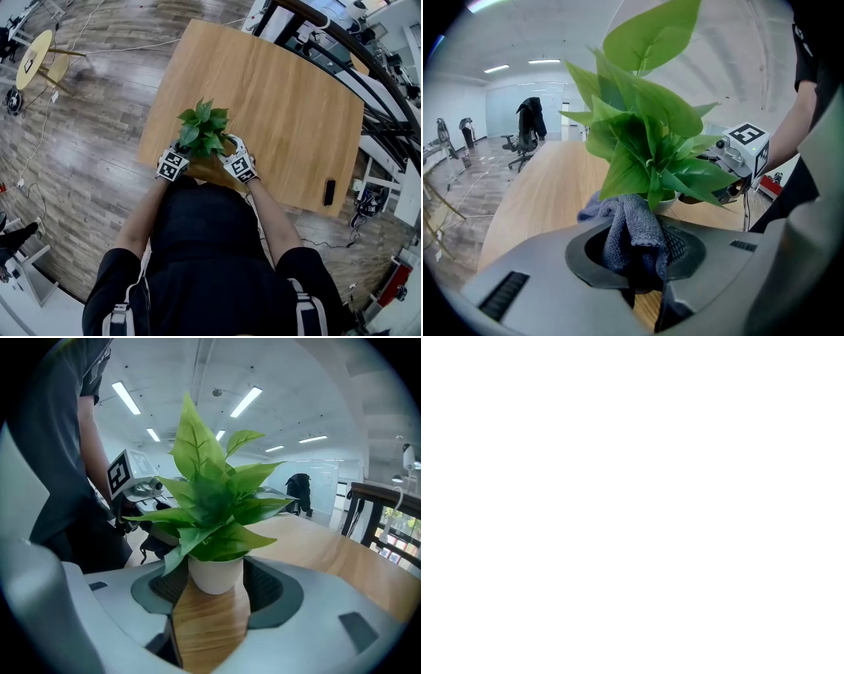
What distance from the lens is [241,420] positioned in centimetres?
305.2

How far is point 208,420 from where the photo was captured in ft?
10.480

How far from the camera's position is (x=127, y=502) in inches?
5.19

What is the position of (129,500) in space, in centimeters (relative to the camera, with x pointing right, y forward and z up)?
(-13.5, 13.2, 1.0)

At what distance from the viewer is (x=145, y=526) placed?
0.144 m

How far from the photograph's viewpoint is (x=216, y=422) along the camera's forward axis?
332.3 cm

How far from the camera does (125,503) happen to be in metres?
0.132

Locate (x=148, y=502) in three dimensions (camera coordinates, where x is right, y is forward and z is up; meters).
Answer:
(-0.120, 0.166, 0.009)

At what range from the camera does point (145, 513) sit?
141 mm

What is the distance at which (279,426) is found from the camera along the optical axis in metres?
2.949

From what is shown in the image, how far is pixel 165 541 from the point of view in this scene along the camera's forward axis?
152mm
